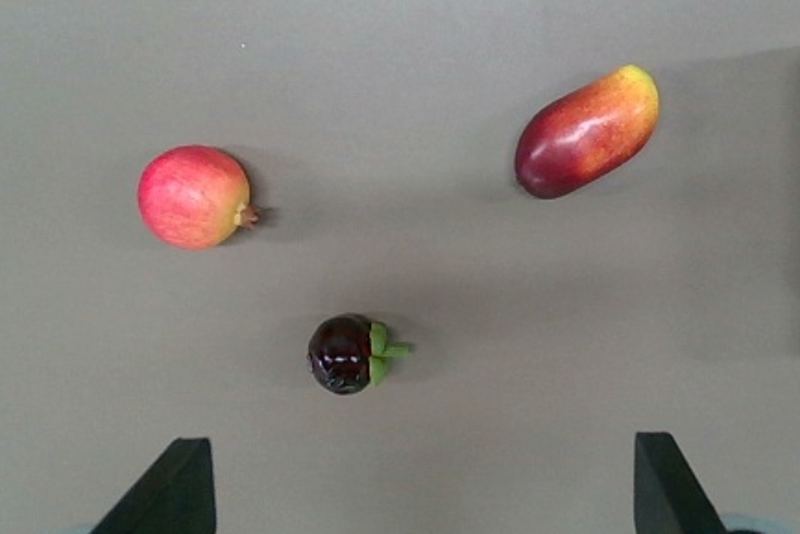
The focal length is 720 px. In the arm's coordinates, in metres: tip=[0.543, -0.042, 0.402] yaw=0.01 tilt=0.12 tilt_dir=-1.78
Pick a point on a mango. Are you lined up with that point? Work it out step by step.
Mango: at (592, 128)
Spot straight below the gripper: (473, 152)
Error right in the image ≈ 0.085 m
Error up in the image ≈ 0.025 m
Image right, in the arm's axes = (cos(yaw), sin(yaw)) = (cos(0.01), sin(0.01)) = (1.000, 0.010)
Image up, in the arm's axes = (-sin(yaw), cos(yaw)) = (-0.010, 1.000)
Move = error right × image right + error up × image up = 0.085 × (1.000, 0.010) + 0.025 × (-0.010, 1.000) = (0.085, 0.026) m
New position = tip + move = (0.543, -0.042) + (0.085, 0.026) = (0.628, -0.016) m
Distance to move = √(0.085² + 0.026²) = 0.089 m
Lined up (within 0.02 m)? 0.089 ≥ 0.02, so no
